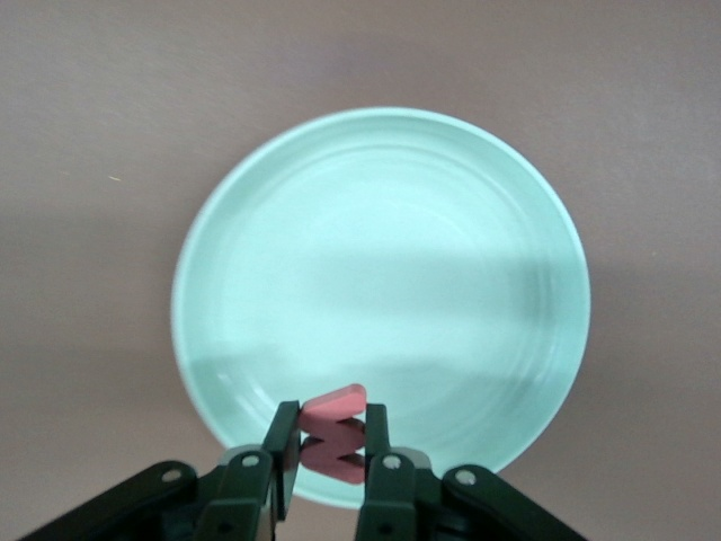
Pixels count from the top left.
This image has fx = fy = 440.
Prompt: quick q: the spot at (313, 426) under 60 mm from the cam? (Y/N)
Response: N

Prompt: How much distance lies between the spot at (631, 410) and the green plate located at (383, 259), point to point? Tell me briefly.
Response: Looks like 172 mm.

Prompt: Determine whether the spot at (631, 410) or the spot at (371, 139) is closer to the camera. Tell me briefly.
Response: Looks like the spot at (371, 139).

